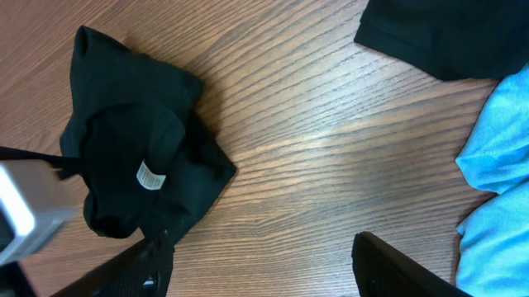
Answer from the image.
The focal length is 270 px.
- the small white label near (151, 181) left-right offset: 12 cm to the left.
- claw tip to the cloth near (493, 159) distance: 20 cm.
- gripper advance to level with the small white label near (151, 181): 17 cm.
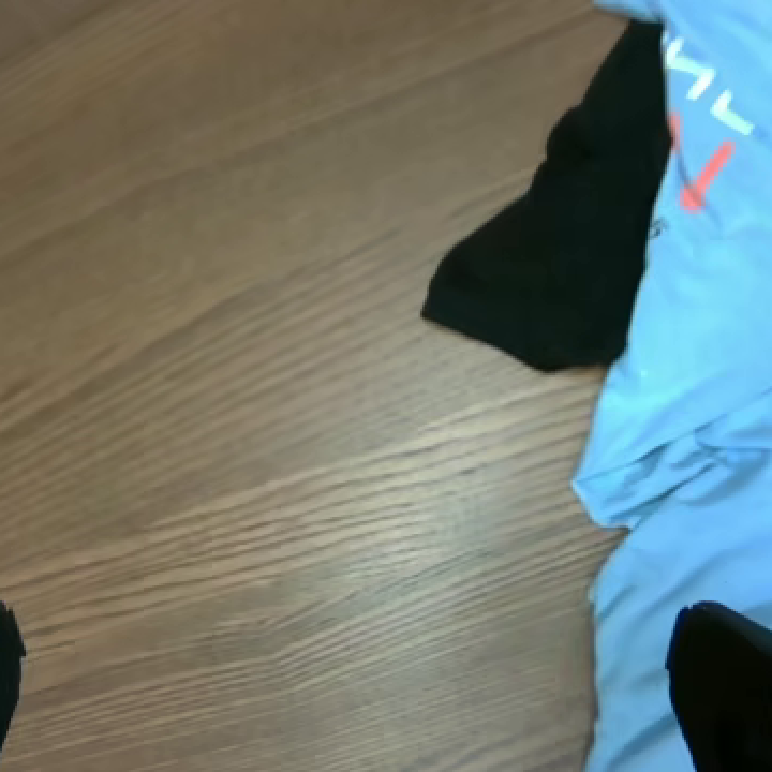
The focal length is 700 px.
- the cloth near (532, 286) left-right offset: 10 cm to the right.
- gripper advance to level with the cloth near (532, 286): 29 cm.
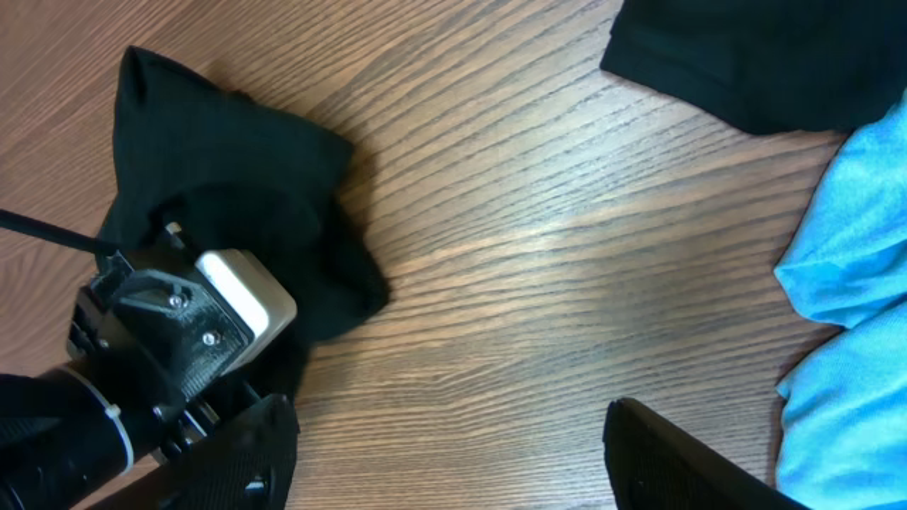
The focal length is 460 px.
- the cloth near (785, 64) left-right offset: 13 cm to the right.
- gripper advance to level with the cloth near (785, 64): 12 cm.
